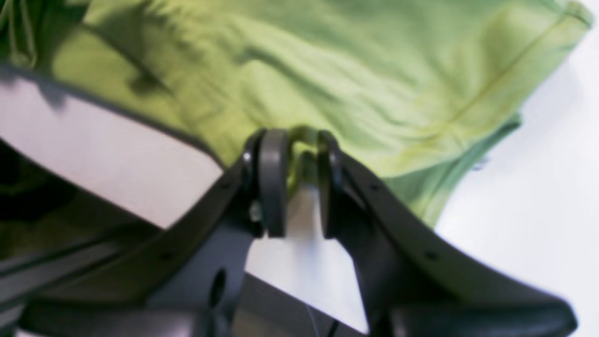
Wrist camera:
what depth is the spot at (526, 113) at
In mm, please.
147 millimetres.
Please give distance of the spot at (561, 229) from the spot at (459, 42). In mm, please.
About 125 millimetres, straight-line.
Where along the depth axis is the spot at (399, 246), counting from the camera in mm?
Estimated at 60 millimetres.
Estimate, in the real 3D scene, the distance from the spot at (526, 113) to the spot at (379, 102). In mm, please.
I'd say 90 millimetres.
